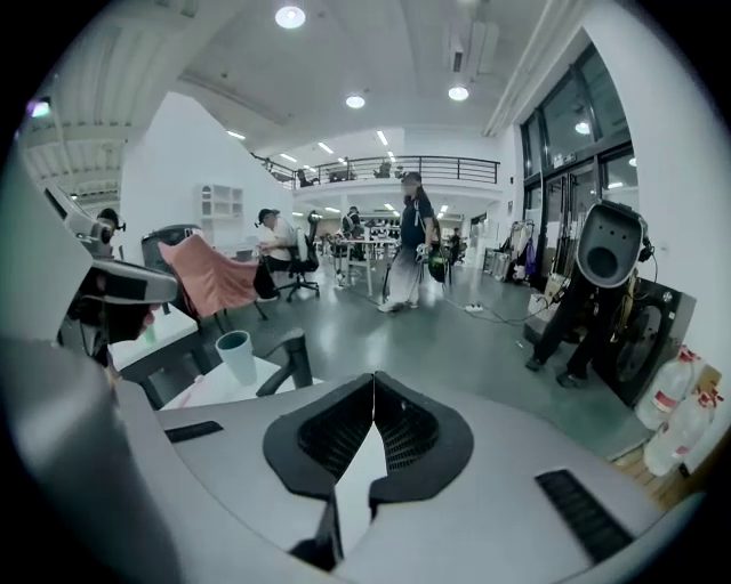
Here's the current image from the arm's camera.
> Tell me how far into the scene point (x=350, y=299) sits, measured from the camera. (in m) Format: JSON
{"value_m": 2.23}
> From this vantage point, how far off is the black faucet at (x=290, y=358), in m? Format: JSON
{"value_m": 0.28}
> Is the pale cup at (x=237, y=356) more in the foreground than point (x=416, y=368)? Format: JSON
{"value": true}
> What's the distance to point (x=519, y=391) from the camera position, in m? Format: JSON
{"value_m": 0.80}
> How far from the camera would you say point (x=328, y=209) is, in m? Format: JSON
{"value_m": 6.21}
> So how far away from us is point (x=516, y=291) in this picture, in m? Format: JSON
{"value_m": 2.82}
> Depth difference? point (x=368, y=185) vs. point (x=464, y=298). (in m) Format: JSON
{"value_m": 2.77}
